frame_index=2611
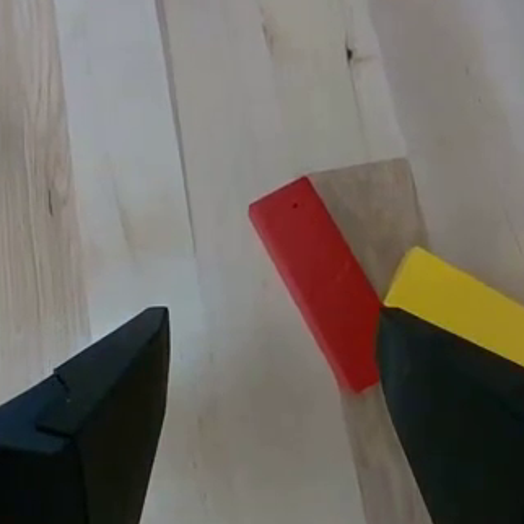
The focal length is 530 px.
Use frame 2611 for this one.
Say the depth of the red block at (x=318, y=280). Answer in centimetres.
roughly 18.5cm
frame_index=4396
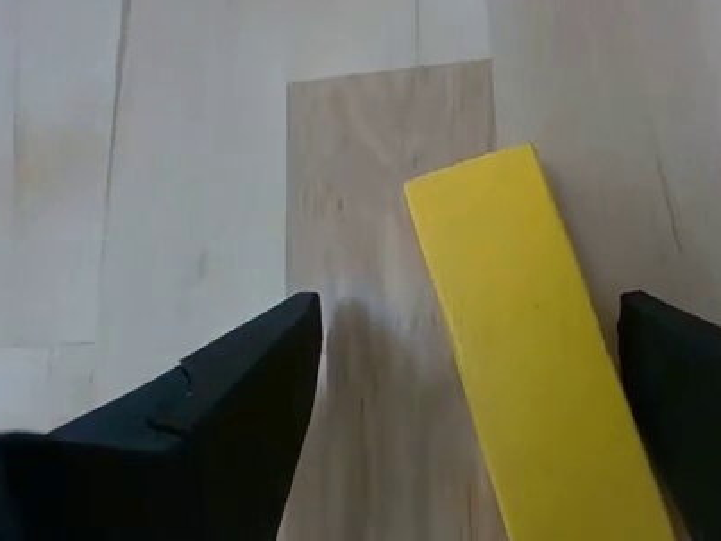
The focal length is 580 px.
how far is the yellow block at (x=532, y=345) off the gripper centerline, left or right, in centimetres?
0.9cm to the right
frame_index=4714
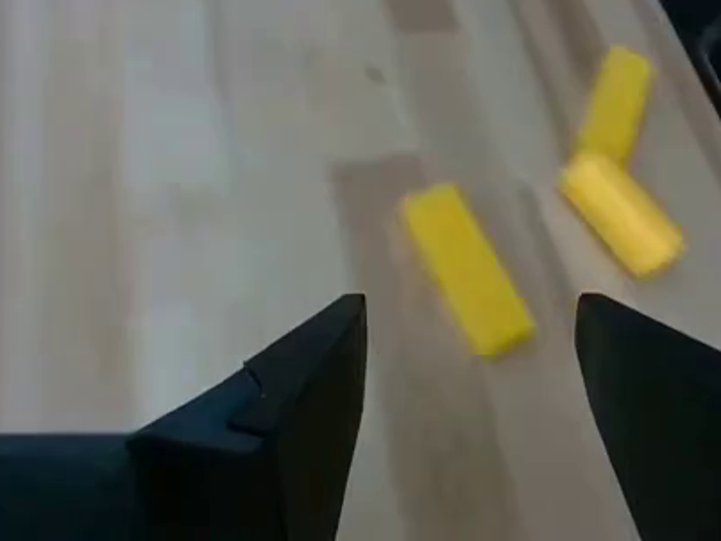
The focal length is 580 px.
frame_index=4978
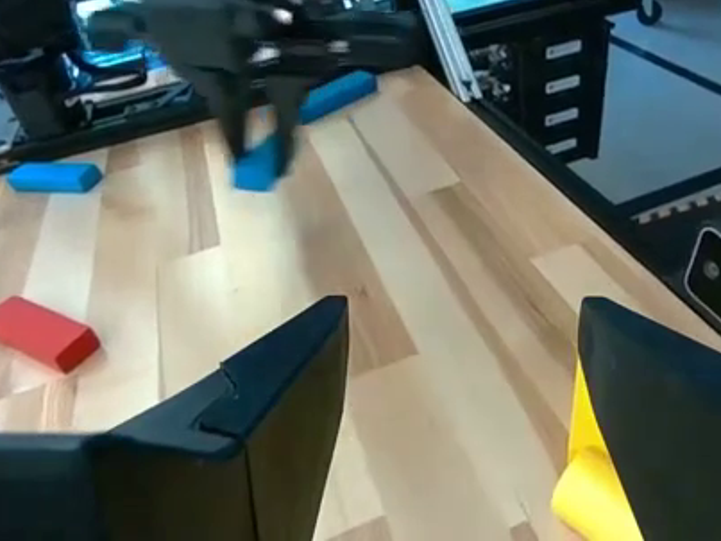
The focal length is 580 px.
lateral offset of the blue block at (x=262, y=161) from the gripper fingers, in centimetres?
10.2cm to the left
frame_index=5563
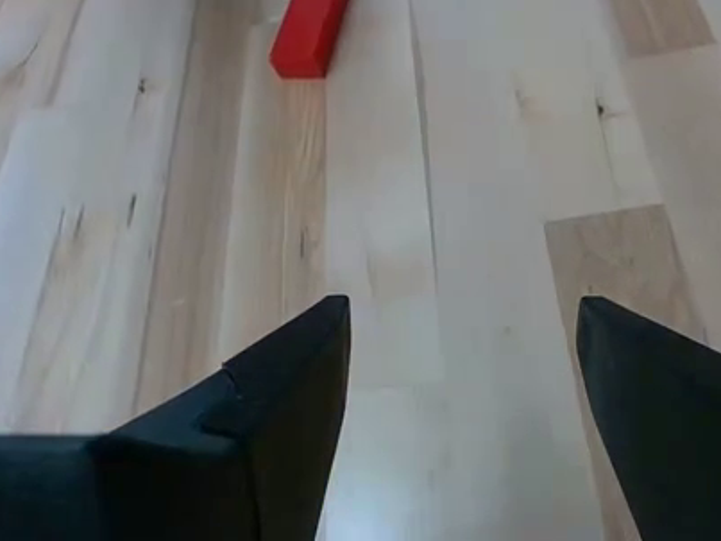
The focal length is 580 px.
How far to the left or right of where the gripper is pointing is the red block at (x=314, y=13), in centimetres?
6.1cm to the left
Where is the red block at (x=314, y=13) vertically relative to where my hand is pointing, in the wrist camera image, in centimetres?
5.6cm up
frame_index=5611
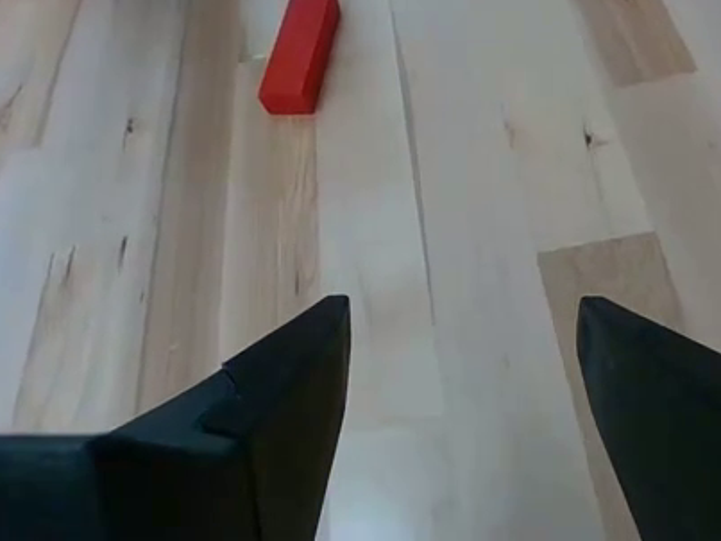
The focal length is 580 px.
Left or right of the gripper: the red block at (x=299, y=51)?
left
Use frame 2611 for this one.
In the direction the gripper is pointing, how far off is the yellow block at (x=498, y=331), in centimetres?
roughly 6.1cm
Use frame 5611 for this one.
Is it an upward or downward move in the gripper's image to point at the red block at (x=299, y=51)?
up
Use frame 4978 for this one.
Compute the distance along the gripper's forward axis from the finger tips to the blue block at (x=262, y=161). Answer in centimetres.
roughly 24.1cm
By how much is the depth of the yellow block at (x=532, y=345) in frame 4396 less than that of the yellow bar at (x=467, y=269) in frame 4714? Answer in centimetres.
15.4cm
